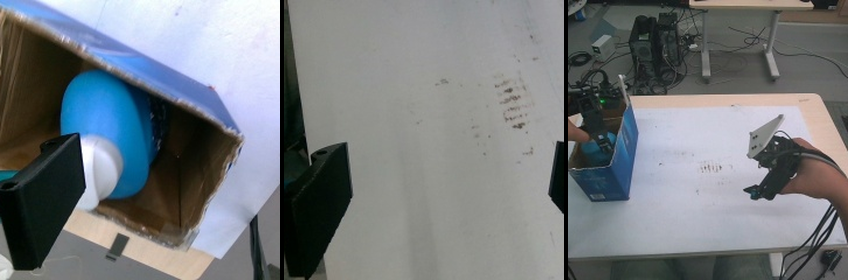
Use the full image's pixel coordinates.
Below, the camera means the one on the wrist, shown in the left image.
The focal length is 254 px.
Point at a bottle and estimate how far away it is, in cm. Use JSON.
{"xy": [107, 134], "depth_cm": 14.0}
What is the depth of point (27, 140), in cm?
20.3
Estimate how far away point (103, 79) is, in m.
0.150
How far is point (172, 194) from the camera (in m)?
0.238
